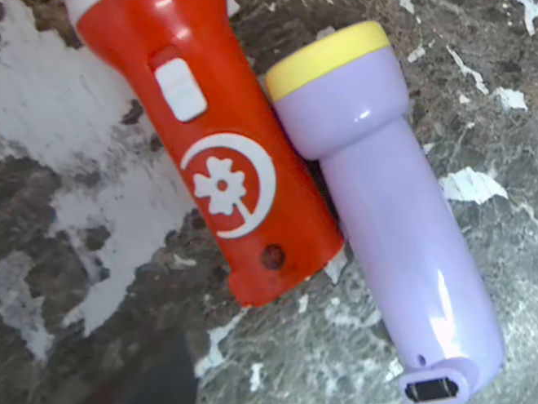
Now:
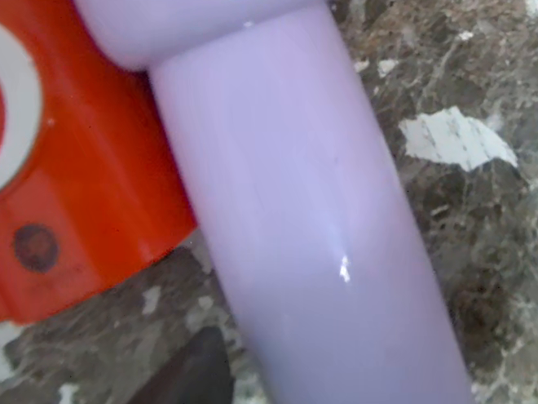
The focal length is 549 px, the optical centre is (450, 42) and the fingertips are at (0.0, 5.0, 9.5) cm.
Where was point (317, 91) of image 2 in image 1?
[406, 163]
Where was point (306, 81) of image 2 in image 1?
[400, 158]
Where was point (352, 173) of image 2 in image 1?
[428, 205]
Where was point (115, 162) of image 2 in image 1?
[307, 210]
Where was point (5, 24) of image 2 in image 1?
[258, 143]
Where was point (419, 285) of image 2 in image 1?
[468, 265]
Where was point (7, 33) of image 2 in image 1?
[260, 146]
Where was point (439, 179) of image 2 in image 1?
[464, 211]
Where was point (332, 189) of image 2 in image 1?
[420, 214]
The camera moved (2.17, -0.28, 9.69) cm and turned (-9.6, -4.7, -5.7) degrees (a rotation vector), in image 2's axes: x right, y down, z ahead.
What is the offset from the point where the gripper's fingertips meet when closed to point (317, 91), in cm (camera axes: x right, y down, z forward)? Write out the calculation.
Same point in image 1: (406, 163)
Lens distortion: small
Corrected for the turn = (406, 163) rotated by (9.6, 4.7, 5.7) degrees = (445, 66)
Disparity in x = 445 − 317 = 128 px
Pixels from centre = 445 − 450 = -5 px
Depth = (focal length × move right − pixels from centre × move ahead) / disparity = (549 × 2.17 − (-5) × 9.69) / 128 = (1191.33 − (-48.45)) / 128 = 1239.78 / 128 = 9.7 cm
Right of the camera = (x − centre x) × depth / focal length = (317 − 450) × 9.7 / 549 = -2.3 cm
Down from the camera = (y − centre y) × depth / focal length = (91 − 42) × 9.7 / 549 = 0.9 cm
Offset = (right, down, depth) − fingertips = (-2.3, 0.9, 9.7) − (0.0, 5.0, 9.5) = (-2.3, -4.1, 0.2) cm
Between the fingers? no
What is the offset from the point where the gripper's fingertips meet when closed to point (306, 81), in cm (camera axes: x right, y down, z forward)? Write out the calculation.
Same point in image 1: (400, 158)
Lens distortion: small
Corrected for the turn = (400, 158) rotated by (9.6, 4.7, 5.7) degrees = (439, 61)
Disparity in x = 439 − 306 = 133 px
Pixels from centre = 439 − 450 = -11 px
Depth = (focal length × move right − pixels from centre × move ahead) / disparity = (549 × 2.17 − (-11) × 9.69) / 133 = (1191.33 − (-106.59)) / 133 = 1297.92 / 133 = 9.8 cm
Right of the camera = (x − centre x) × depth / focal length = (306 − 450) × 9.8 / 549 = -2.6 cm
Down from the camera = (y − centre y) × depth / focal length = (81 − 42) × 9.8 / 549 = 0.7 cm
Offset = (right, down, depth) − fingertips = (-2.6, 0.7, 9.8) − (0.0, 5.0, 9.5) = (-2.6, -4.3, 0.3) cm
Between the fingers? no
